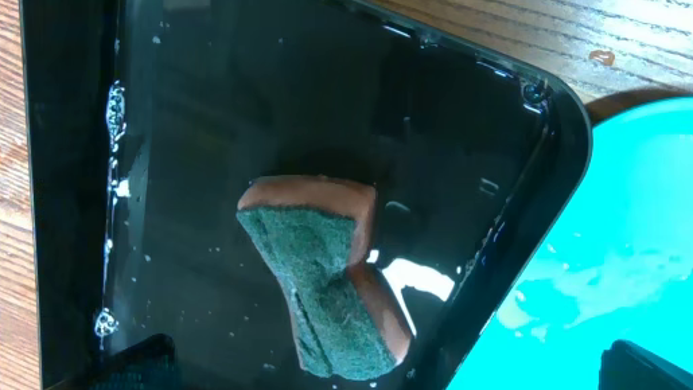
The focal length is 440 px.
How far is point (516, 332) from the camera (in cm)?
20.1
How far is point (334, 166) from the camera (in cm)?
18.4
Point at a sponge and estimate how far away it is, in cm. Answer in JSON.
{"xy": [303, 215], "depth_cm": 16.7}
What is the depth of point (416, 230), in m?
0.188
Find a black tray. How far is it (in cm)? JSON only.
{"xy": [256, 77], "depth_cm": 17.5}
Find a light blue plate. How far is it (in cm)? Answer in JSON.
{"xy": [674, 265], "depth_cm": 17.2}
